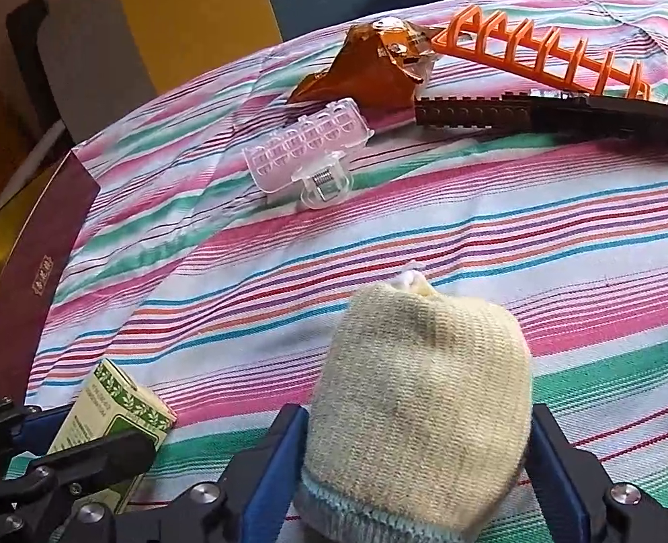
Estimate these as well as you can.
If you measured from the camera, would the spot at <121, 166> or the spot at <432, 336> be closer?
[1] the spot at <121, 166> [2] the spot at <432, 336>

[2] the spot at <432, 336>

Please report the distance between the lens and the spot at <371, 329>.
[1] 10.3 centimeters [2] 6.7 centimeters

[1] 10.3 centimeters

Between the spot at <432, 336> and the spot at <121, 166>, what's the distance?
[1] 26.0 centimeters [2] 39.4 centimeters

[2] 39.4 centimeters

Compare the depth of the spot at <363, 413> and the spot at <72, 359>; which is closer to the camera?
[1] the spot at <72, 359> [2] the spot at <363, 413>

[2] the spot at <363, 413>

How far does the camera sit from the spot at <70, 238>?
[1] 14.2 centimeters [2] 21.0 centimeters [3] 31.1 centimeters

[3] 31.1 centimeters

